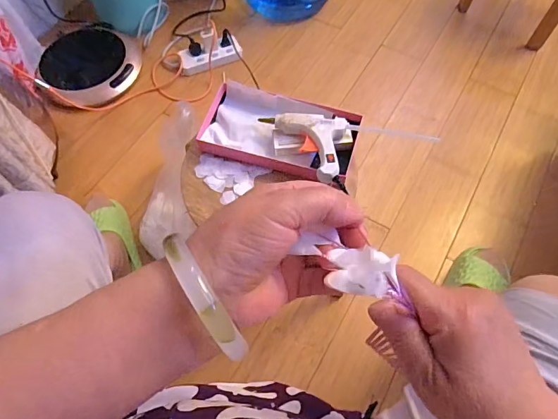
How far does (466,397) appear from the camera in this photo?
0.207m

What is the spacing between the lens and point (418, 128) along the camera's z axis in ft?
3.169

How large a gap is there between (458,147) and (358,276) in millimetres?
881

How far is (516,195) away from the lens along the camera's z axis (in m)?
0.884

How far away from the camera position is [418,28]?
1100 mm

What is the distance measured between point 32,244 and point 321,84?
804mm

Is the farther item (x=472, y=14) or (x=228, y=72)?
(x=472, y=14)

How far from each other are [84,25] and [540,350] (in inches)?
48.35

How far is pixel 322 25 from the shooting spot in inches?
43.38

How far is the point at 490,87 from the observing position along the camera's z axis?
3.345 ft

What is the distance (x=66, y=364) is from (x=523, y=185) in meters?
0.972

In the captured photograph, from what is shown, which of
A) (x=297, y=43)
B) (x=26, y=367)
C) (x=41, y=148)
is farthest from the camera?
(x=297, y=43)

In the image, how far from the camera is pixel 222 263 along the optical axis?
0.664 ft

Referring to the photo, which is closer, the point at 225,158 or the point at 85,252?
the point at 85,252

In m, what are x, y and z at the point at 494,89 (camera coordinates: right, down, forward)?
(0.554, -0.309, 1.016)

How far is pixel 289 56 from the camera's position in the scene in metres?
1.049

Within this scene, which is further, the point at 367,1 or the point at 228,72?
the point at 367,1

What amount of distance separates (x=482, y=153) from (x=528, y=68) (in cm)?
31.7

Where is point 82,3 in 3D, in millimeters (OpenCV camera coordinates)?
(-523, -548, 1054)

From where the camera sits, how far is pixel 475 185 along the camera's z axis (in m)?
0.902

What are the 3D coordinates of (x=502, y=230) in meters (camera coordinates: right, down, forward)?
(0.483, 0.045, 0.853)

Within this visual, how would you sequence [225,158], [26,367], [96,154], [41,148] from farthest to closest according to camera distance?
1. [96,154]
2. [41,148]
3. [225,158]
4. [26,367]

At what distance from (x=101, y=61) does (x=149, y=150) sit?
1.229 ft
